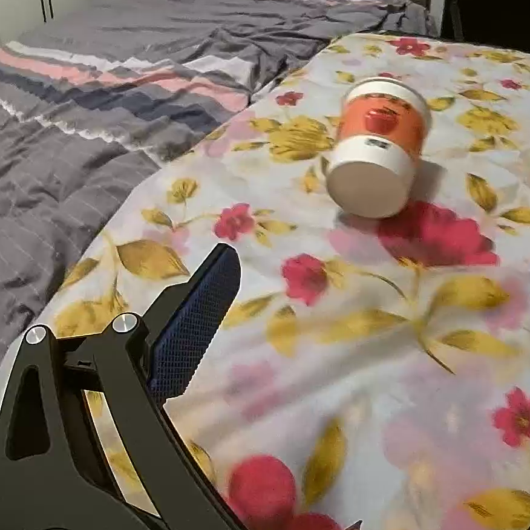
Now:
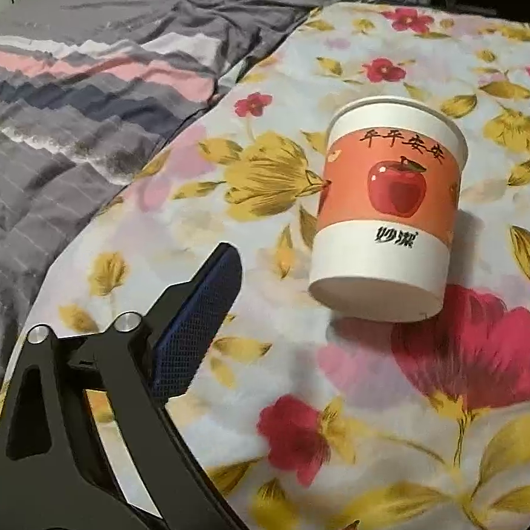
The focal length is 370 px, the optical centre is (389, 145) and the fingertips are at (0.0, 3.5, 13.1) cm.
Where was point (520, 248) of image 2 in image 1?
[473, 186]
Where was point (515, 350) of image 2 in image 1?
[461, 240]
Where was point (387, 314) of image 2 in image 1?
[374, 207]
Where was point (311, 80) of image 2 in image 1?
[331, 85]
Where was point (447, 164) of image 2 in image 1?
[414, 115]
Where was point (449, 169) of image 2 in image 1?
[415, 118]
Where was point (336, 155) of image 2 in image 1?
[348, 110]
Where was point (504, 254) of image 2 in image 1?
[461, 189]
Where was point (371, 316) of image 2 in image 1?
[365, 213]
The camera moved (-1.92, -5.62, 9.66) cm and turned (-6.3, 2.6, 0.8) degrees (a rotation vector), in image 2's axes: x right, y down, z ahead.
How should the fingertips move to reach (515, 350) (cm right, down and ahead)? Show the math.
In image 1: (461, 240)
Lens distortion: too large to triangulate
Depth ≈ 14.0 cm
Right of the camera ≈ 5.6 cm
Down from the camera ≈ 9.2 cm
From the fingertips = (right, down, depth) − fingertips = (5.6, 9.2, 14.0) − (0.0, 3.5, 13.1) = (5.6, 5.7, 0.9) cm
Would the fingertips close on that exact spot? no
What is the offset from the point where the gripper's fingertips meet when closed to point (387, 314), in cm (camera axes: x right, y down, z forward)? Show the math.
In image 1: (374, 207)
Lens distortion: too large to triangulate
Depth ≈ 14.0 cm
Right of the camera ≈ -0.1 cm
Down from the camera ≈ 6.9 cm
From the fingertips = (right, down, depth) − fingertips = (-0.1, 6.9, 14.0) − (0.0, 3.5, 13.1) = (-0.1, 3.4, 0.9) cm
Would the fingertips close on that exact spot? no
